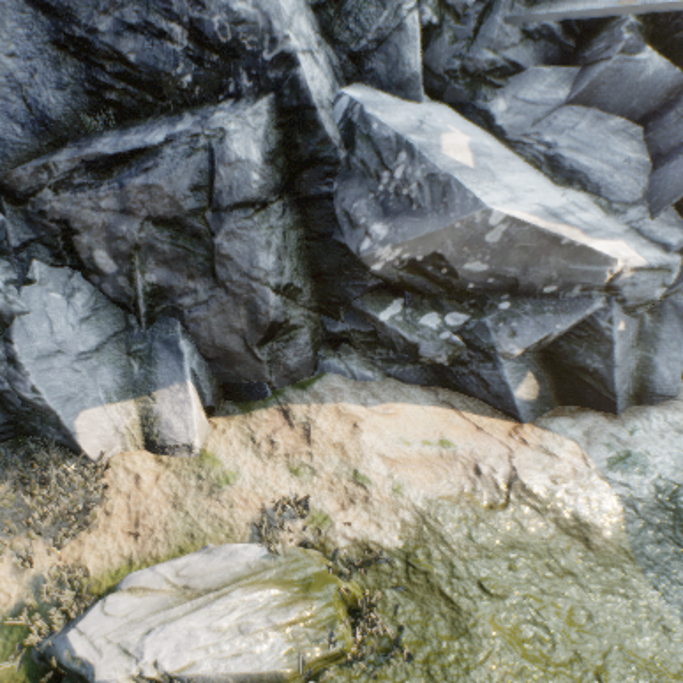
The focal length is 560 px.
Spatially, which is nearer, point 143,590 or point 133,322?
point 143,590

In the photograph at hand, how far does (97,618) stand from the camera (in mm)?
6818

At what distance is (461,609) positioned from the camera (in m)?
7.76

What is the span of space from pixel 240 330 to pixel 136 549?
396 centimetres

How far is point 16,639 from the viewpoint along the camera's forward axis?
22.2ft

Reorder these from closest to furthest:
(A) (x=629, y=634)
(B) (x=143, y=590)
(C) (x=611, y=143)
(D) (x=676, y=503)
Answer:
1. (B) (x=143, y=590)
2. (A) (x=629, y=634)
3. (D) (x=676, y=503)
4. (C) (x=611, y=143)

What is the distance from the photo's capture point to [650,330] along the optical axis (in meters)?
12.4

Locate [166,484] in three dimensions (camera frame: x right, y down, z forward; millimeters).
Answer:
(-2861, 2333, 8663)

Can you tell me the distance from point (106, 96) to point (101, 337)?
3816 mm

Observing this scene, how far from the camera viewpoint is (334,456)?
9412 millimetres

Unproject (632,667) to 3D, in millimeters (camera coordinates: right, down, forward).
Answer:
(3691, 4239, 7462)

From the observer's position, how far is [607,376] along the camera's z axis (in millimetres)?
11595

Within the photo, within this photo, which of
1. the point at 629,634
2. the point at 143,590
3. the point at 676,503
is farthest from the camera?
the point at 676,503

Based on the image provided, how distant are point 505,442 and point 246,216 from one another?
5842 mm

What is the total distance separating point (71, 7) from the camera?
8.61 m

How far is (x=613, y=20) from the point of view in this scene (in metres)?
11.9

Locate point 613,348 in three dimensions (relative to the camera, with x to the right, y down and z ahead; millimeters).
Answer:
(4898, 233, 11448)

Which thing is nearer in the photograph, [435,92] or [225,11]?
[225,11]

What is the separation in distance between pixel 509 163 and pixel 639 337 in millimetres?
4549

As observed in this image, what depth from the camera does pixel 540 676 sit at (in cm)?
714

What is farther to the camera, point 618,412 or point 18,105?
point 618,412

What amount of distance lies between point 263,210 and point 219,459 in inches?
160

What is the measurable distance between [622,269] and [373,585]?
6843 mm
